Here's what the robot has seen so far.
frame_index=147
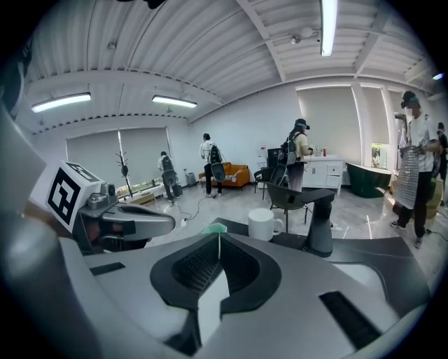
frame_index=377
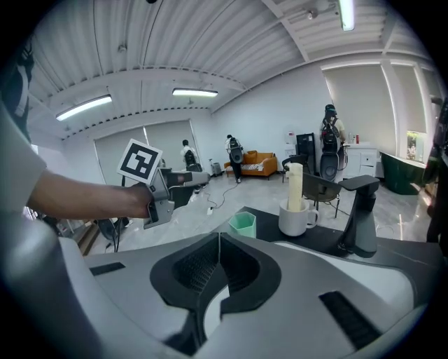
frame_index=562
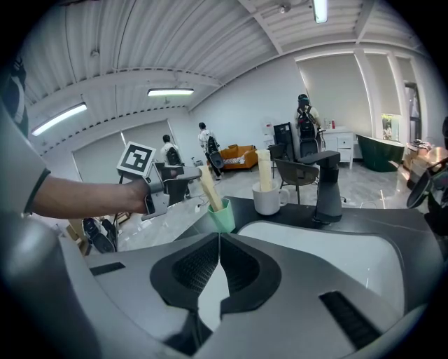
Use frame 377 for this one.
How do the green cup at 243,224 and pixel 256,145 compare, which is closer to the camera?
the green cup at 243,224
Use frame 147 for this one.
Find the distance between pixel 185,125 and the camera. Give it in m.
approx. 3.95 m
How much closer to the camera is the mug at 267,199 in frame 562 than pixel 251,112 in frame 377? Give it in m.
2.55 m
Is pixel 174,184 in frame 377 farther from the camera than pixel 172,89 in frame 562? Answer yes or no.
no
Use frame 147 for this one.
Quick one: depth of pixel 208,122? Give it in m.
approx. 3.55 m
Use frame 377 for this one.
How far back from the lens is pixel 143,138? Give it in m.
approx. 2.90 m
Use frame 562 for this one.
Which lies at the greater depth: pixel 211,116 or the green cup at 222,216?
pixel 211,116
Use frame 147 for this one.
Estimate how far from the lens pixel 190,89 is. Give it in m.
approx. 1.97 m
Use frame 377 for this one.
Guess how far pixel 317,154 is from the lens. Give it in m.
approx. 1.98 m
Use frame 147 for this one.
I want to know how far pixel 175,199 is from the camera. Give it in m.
approx. 2.96 m
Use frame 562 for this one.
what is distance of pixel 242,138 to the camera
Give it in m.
approx. 3.10 m
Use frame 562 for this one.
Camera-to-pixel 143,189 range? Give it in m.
approx. 0.19 m
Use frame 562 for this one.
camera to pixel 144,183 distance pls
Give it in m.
approx. 0.19 m
